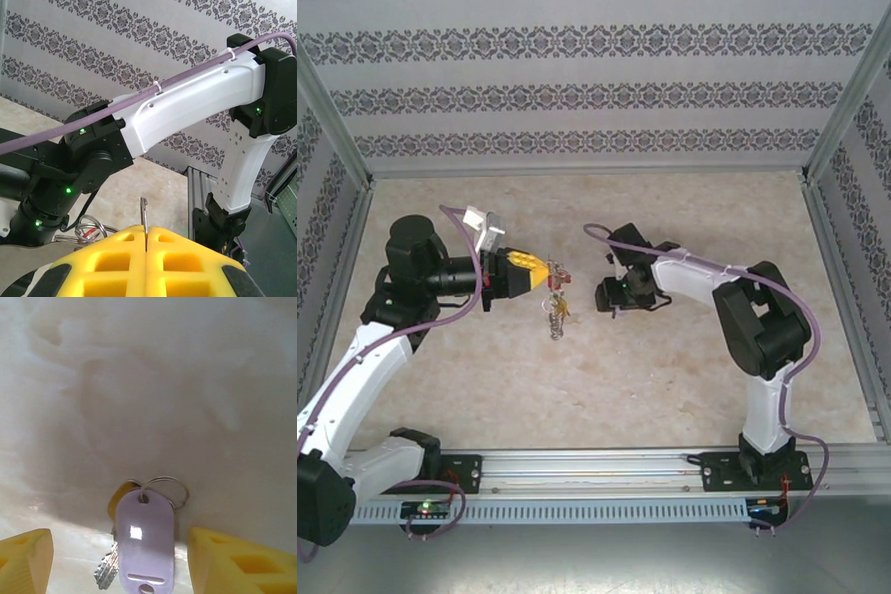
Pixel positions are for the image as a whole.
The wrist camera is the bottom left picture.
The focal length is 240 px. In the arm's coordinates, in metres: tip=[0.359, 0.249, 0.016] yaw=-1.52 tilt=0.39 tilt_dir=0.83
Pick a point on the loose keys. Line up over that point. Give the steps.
Loose keys: pixel (143, 539)
Going straight down, the gripper lands at: (120, 538)
Gap right in the image ~ 0.009 m
Gap up in the image ~ 0.001 m
Image right, in the arm's axes = (cos(yaw), sin(yaw)) = (cos(-1.52), sin(-1.52)) = (0.051, -0.999)
Image up, in the arm's axes = (-sin(yaw), cos(yaw)) = (0.999, 0.051)
Move = gap right * image right + gap up * image up = 0.009 * (0.051, -0.999) + 0.001 * (0.999, 0.051) = (0.001, -0.009) m
Goal = tip + move = (0.359, 0.249) + (0.001, -0.009) = (0.360, 0.240) m
Length of the move = sqrt(0.001**2 + (-0.009)**2) = 0.009 m
Lined up already (within 0.02 m)? 0.009 < 0.02, so yes
